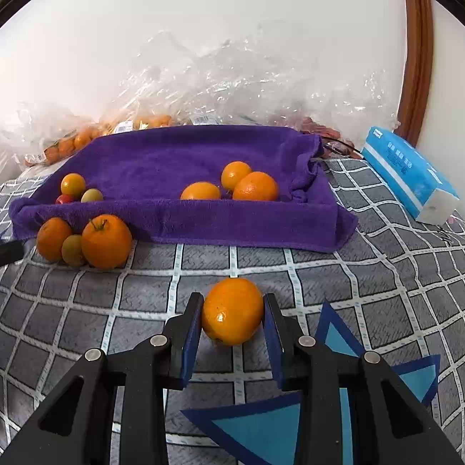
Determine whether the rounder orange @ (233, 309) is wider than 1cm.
yes
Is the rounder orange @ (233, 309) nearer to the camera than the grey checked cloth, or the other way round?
The rounder orange is closest.
